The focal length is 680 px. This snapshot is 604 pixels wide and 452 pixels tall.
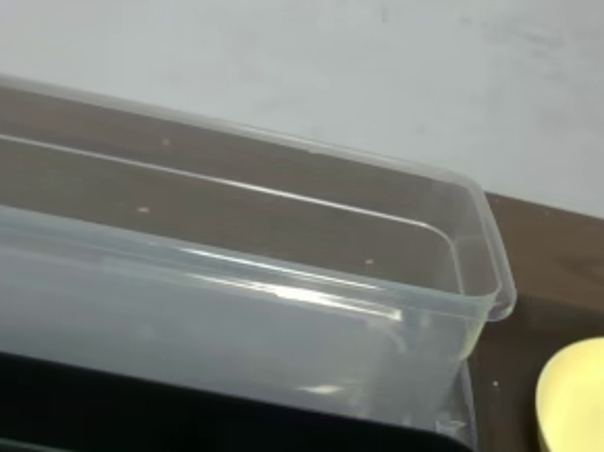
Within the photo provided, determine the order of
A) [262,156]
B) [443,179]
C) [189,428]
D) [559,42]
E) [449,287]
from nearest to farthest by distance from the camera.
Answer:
[189,428] → [449,287] → [443,179] → [262,156] → [559,42]

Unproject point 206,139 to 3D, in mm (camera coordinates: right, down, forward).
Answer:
(-53, -48, 388)

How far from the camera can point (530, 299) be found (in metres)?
0.445

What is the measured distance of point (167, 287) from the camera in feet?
0.873

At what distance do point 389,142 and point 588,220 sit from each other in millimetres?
191

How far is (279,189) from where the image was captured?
1.278ft

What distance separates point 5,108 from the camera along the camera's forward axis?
39.3cm

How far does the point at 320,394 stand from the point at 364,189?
127 millimetres

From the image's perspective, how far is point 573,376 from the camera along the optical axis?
36.3cm

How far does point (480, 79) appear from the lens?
0.549m

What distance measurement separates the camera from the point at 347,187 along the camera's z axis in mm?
380

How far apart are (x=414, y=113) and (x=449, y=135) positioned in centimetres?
3.7

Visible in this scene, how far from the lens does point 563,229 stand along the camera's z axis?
0.557 metres

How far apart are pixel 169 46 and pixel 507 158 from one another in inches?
11.76

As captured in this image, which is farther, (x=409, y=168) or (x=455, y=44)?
(x=455, y=44)

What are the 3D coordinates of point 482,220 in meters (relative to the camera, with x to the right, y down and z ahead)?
(0.086, -0.002, 0.316)

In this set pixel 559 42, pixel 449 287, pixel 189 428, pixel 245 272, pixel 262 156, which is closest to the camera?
pixel 245 272

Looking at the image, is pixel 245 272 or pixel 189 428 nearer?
pixel 245 272

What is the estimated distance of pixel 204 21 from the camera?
55.7cm

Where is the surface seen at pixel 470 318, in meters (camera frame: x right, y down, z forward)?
(0.066, 0.036, 0.257)

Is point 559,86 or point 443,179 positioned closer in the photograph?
point 443,179

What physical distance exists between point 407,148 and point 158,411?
36.9 centimetres

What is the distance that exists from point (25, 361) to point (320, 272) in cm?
12.5
